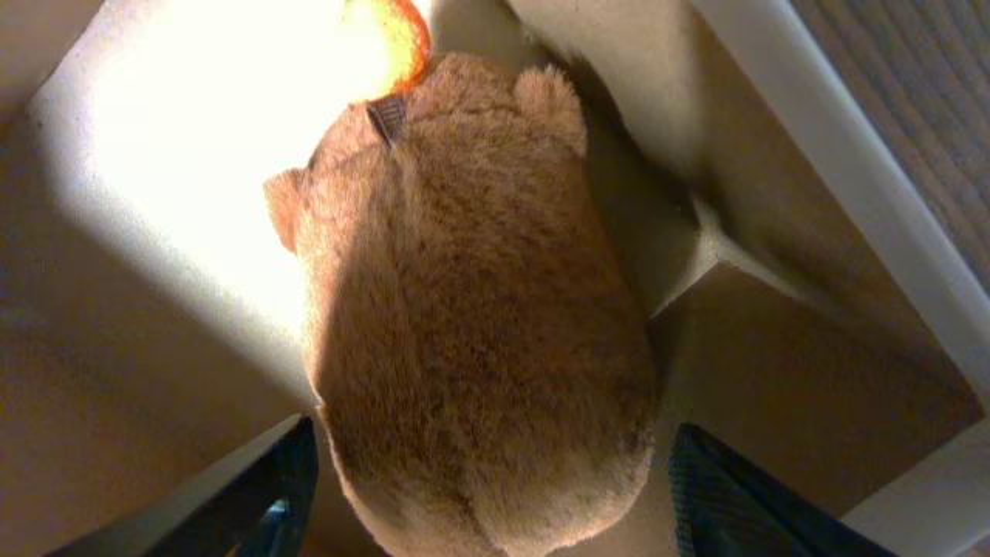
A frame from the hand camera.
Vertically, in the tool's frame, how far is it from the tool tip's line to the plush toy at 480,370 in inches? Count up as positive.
+0.9

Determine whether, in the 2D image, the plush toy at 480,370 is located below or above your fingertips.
above

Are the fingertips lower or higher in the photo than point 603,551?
higher

